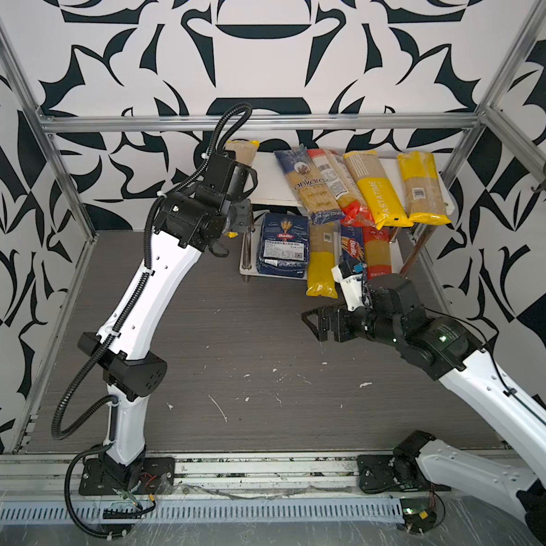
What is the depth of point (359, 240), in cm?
107.9
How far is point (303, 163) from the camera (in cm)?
86.5
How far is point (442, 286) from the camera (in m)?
1.141
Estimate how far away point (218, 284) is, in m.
1.130
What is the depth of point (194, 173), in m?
0.532
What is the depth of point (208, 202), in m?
0.520
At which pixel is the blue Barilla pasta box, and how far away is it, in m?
(283, 249), 1.017 m
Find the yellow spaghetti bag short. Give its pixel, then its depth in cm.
(424, 202), 77.1 cm
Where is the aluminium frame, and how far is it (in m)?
(475, 120), 0.938 m
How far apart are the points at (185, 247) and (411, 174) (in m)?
0.687
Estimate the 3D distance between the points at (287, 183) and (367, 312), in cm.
40.3
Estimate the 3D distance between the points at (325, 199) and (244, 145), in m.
0.234
